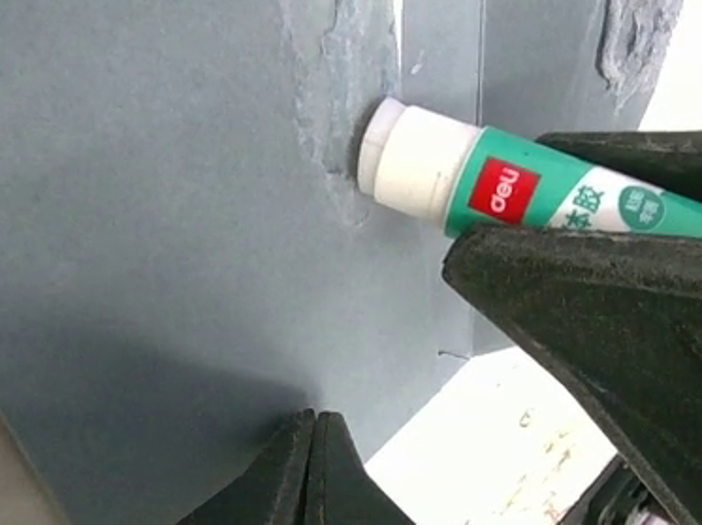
1. Let me know the depth of pixel column 256, row 21. No need to be exact.
Its depth is about 10cm.
2. Let me know the depth of pixel column 507, row 138. No need to be exact.
Its depth is about 12cm.
3. Let me know the depth of pixel column 183, row 149. No need to be exact.
Its depth is about 10cm.
4. Let me know the depth of pixel column 699, row 2. No need to be exact.
Its depth is about 24cm.
